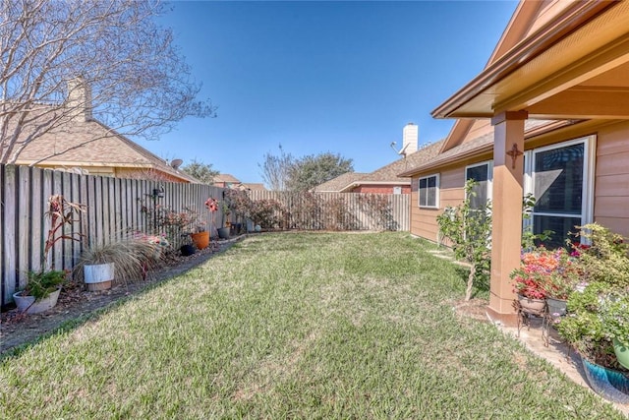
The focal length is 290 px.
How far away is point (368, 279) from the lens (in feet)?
15.0

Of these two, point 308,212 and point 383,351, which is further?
point 308,212

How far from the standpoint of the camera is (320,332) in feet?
8.91

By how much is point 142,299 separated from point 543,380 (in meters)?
4.12

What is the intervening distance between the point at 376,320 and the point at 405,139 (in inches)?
542

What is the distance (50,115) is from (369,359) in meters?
8.15

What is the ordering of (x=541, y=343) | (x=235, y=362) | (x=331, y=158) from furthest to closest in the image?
(x=331, y=158)
(x=541, y=343)
(x=235, y=362)

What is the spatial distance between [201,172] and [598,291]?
34.7 meters

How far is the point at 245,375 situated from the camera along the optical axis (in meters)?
2.08

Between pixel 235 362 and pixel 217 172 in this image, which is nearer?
pixel 235 362

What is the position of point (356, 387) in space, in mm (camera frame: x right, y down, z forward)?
(284, 1201, 1945)

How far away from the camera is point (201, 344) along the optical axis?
8.16 feet

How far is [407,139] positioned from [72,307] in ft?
48.8

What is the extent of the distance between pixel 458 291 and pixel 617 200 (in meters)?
2.00

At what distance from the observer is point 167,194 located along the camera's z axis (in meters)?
6.89

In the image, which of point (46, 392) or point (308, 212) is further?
point (308, 212)

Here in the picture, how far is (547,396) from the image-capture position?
6.23ft

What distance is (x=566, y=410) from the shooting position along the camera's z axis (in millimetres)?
1779

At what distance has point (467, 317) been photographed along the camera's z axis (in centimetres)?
315

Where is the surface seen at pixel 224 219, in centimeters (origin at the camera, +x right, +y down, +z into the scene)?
(-343, 38, 1095)

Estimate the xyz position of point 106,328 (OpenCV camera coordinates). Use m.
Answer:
(-2.02, 1.15, 2.78)

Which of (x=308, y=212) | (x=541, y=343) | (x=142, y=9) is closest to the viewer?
(x=541, y=343)

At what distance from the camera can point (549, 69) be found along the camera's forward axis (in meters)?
2.23
